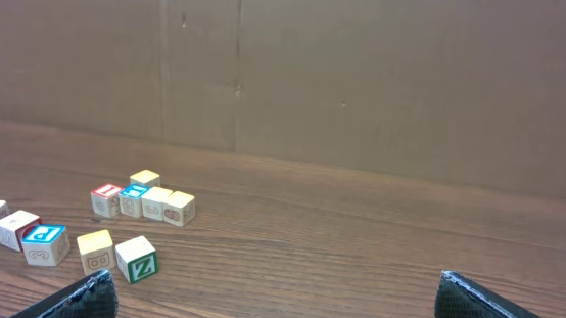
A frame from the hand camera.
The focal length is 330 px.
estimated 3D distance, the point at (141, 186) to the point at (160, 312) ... 0.192 m
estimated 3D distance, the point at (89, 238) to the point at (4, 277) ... 0.084 m
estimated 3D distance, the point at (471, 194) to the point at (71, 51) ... 0.780 m
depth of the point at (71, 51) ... 0.624 m
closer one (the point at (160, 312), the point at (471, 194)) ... the point at (160, 312)
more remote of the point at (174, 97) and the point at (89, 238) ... the point at (174, 97)
